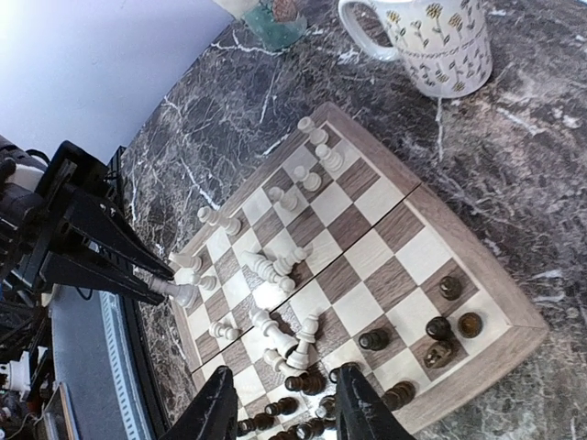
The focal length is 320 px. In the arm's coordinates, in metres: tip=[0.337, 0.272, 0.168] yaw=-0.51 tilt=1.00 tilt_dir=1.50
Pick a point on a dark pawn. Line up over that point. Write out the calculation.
Dark pawn: pixel (376, 339)
Where the gripper would land: (392, 361)
Error right in the picture ≈ -0.006 m
Error up in the picture ≈ 0.016 m
Picture right, in the arm's axes = (cos(yaw), sin(yaw)) = (cos(-0.51), sin(-0.51)) = (0.873, -0.488)
Picture up, in the arm's axes = (-sin(yaw), cos(yaw)) = (0.488, 0.873)
Move = error right · picture right + error up · picture up = -0.006 · (0.873, -0.488) + 0.016 · (0.488, 0.873) = (0.003, 0.017) m
New position = tip + move = (0.337, 0.272) + (0.003, 0.017) = (0.340, 0.289) m
Length of the move = √(0.003² + 0.017²) = 0.017 m
Lined up to begin with (within 0.02 m)? 0.017 < 0.02, so yes
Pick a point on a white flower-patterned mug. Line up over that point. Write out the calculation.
White flower-patterned mug: pixel (438, 38)
Where the gripper would land: (392, 361)
Error right in the picture ≈ 0.089 m
Error up in the picture ≈ 0.206 m
Picture right, in the arm's axes = (cos(yaw), sin(yaw)) = (cos(-0.51), sin(-0.51)) = (0.873, -0.488)
Picture up, in the arm's axes = (-sin(yaw), cos(yaw)) = (0.488, 0.873)
Move = error right · picture right + error up · picture up = 0.089 · (0.873, -0.488) + 0.206 · (0.488, 0.873) = (0.178, 0.136) m
New position = tip + move = (0.337, 0.272) + (0.178, 0.136) = (0.515, 0.408) m
Length of the move = √(0.178² + 0.136²) = 0.224 m
Lined up to begin with (within 0.02 m)? 0.224 ≥ 0.02, so no
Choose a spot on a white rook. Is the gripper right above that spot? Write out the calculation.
White rook: pixel (229, 225)
Where the gripper would land: (392, 361)
Error right in the picture ≈ -0.147 m
Error up in the picture ≈ 0.134 m
Picture right, in the arm's axes = (cos(yaw), sin(yaw)) = (cos(-0.51), sin(-0.51)) = (0.873, -0.488)
Picture up, in the arm's axes = (-sin(yaw), cos(yaw)) = (0.488, 0.873)
Move = error right · picture right + error up · picture up = -0.147 · (0.873, -0.488) + 0.134 · (0.488, 0.873) = (-0.063, 0.189) m
New position = tip + move = (0.337, 0.272) + (-0.063, 0.189) = (0.274, 0.461) m
Length of the move = √((-0.063)² + 0.189²) = 0.199 m
Lined up (within 0.02 m)? 0.199 ≥ 0.02, so no
